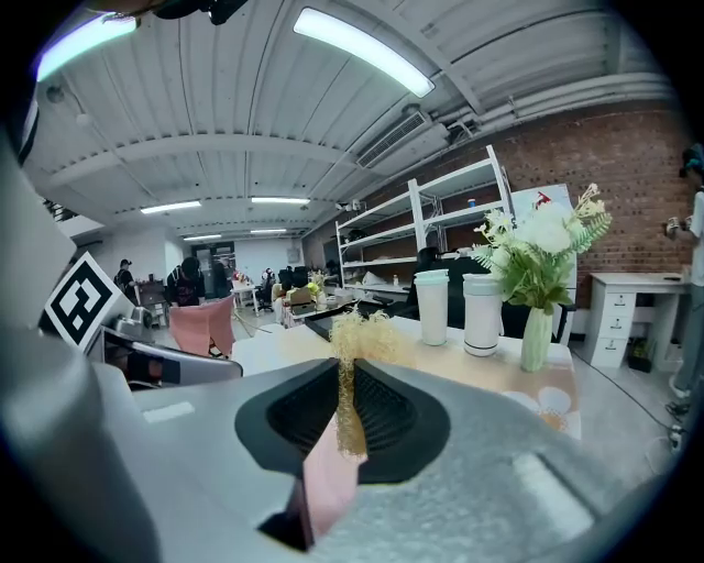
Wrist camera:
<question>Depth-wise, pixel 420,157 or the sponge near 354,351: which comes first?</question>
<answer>The sponge near 354,351</answer>
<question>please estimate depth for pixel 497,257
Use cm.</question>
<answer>23.0cm</answer>
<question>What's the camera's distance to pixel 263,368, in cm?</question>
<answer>36.0cm</answer>
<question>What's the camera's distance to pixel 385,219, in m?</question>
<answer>3.090m</answer>
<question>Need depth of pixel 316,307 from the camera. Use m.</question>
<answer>1.312m</answer>
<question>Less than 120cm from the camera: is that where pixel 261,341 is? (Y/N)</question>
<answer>Y</answer>
